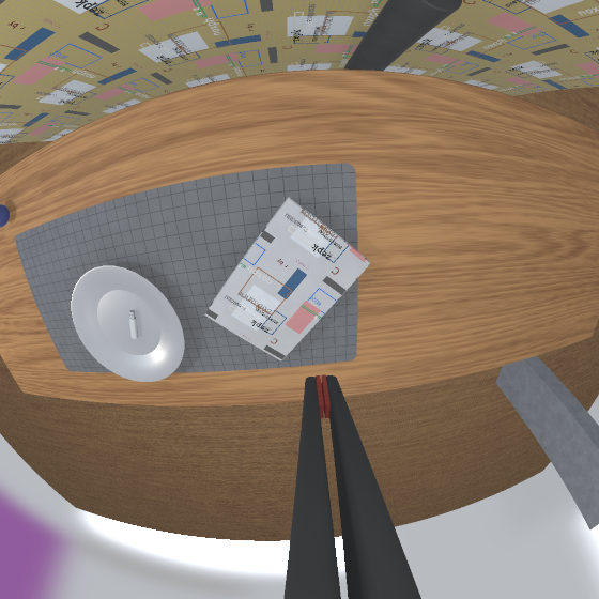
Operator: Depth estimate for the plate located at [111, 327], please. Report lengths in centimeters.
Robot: 42.3 cm from the camera.
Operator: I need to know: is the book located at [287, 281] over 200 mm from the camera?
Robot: Yes
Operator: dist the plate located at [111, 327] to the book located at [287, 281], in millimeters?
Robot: It comes to 325 mm.
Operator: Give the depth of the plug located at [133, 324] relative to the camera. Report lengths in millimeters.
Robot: 410 mm.
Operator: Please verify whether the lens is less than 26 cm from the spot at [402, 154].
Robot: No
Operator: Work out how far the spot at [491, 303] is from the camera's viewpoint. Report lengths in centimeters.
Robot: It's about 43.8 cm away.
